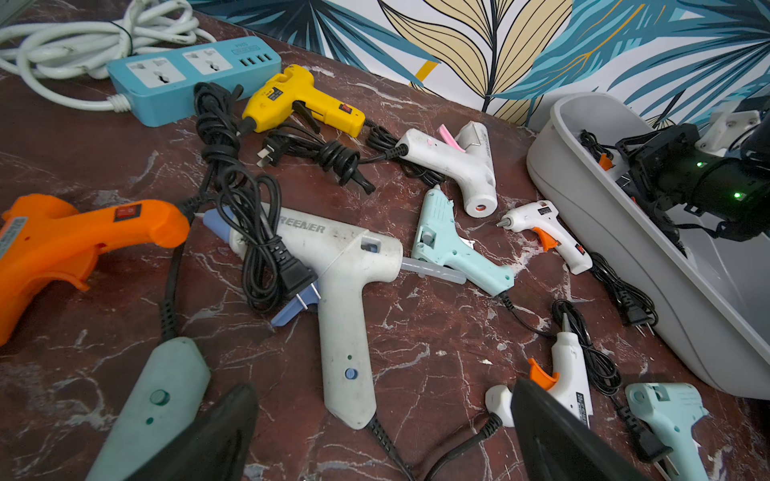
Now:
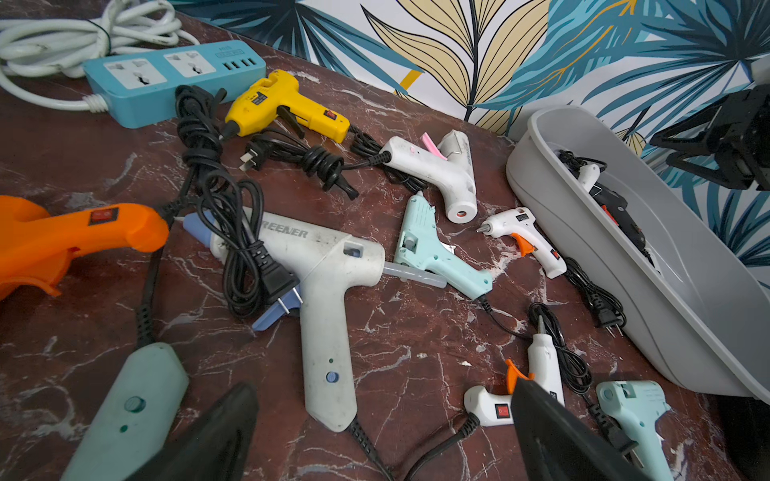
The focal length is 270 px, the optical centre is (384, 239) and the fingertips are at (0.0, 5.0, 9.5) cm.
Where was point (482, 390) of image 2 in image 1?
[504, 390]
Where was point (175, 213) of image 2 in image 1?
[195, 209]
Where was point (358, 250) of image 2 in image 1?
[375, 245]
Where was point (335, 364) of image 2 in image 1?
[354, 361]
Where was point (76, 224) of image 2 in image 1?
[102, 221]
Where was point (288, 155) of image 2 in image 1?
[304, 150]
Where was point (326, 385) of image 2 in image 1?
[345, 381]
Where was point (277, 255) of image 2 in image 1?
[295, 251]
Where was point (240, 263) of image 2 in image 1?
[259, 259]
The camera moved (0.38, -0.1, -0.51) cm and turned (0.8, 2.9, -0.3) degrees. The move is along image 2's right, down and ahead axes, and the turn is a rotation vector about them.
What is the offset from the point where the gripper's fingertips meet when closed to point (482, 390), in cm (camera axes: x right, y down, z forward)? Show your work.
Same point in image 1: (504, 390)
Lens distortion: small
Corrected for the turn = (504, 390) rotated by (-0.8, -2.9, 0.3) degrees = (488, 392)
Disparity in x = 488 − 482 = 6 px, too small to triangulate
Depth ≈ 24.1 cm
Right of the camera ≈ 8.8 cm
Down from the camera ≈ 12.7 cm
From the fingertips = (right, down, depth) − fingertips = (8.8, 12.7, 24.1) − (0.0, 5.0, 9.5) = (8.8, 7.7, 14.6) cm
Would closing now pinch that exact spot? no
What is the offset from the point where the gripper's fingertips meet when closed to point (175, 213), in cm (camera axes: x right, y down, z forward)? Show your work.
Same point in image 1: (195, 209)
Lens distortion: small
Corrected for the turn = (195, 209) rotated by (-0.8, -2.9, 0.3) degrees = (174, 211)
Disparity in y = 211 − 213 = -2 px, too small to triangulate
Depth ≈ 20.6 cm
Right of the camera ≈ -16.0 cm
Down from the camera ≈ -1.8 cm
From the fingertips = (right, down, depth) − fingertips = (-16.0, -1.8, 20.6) − (0.0, 5.0, 9.5) = (-16.0, -6.8, 11.1) cm
Would closing now pinch that exact spot? no
